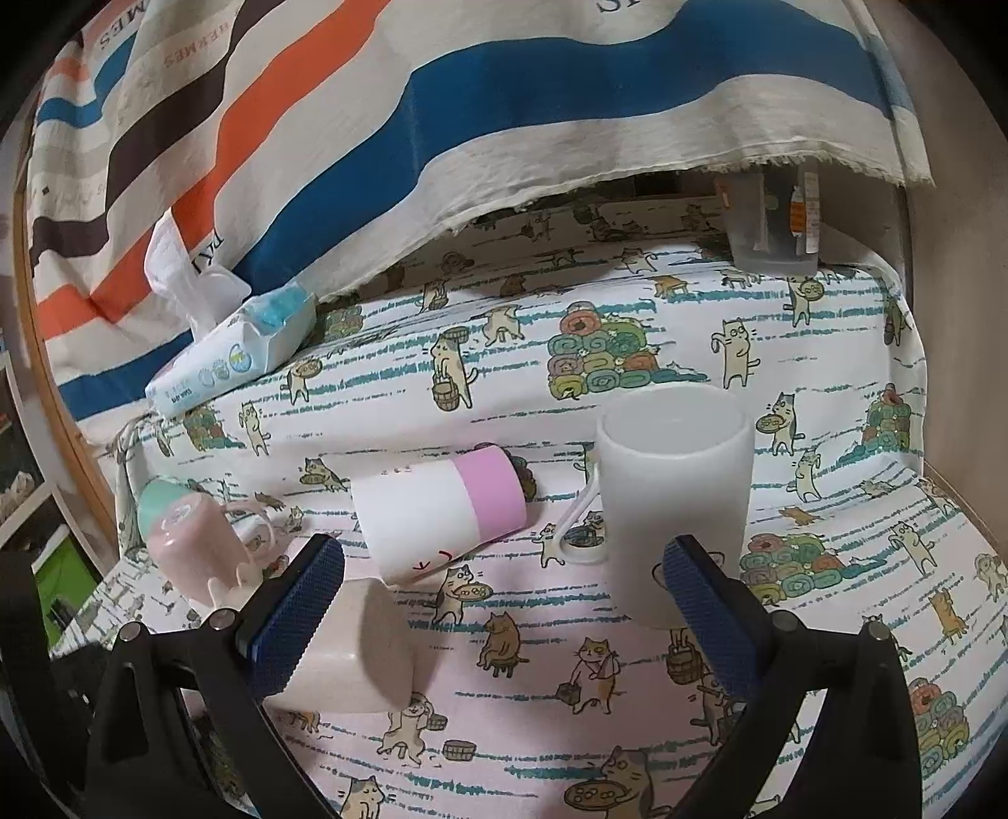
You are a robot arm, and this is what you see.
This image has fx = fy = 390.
If someone behind the camera can't find the pink mug, should I say check to the left or right of the white-and-pink cup at pixel [441, 517]? left
Scanning the image like a line of English text, which would you come to first, the beige cup at pixel [353, 649] or the pink mug? the pink mug
If you swept your eyes up from the bottom edge of the picture, which of the beige cup at pixel [353, 649] or the white-and-pink cup at pixel [441, 517] would you come to first? the beige cup
In a coordinate system for this image where y increases upward, would the white-and-pink cup at pixel [441, 517] get a lower y value than the beige cup at pixel [353, 649]? no
If an ultrasonic sensor beside the lens pinged both, which echo would return first: the pink mug or the frosted white cup at pixel [675, 498]? the frosted white cup
If the aim is to nudge the beige cup at pixel [353, 649] so it ends up nearer the frosted white cup at pixel [675, 498], should the gripper contact the beige cup at pixel [353, 649] on its right or left side from the camera's perspective? left
